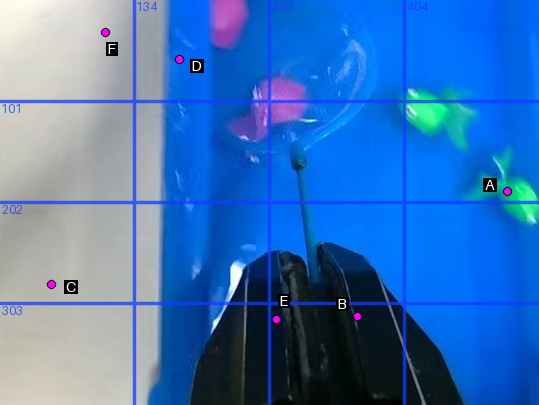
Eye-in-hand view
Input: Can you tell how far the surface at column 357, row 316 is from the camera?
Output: 6.4 cm
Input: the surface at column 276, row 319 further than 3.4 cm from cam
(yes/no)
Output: yes
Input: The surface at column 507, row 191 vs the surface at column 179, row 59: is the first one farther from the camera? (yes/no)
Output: yes
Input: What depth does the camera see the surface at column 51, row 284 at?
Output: 15.3 cm
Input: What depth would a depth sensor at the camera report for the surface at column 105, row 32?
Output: 17.0 cm
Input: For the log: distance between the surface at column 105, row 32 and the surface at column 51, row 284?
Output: 10.3 cm
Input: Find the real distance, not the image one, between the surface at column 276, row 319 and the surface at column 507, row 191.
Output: 16.0 cm
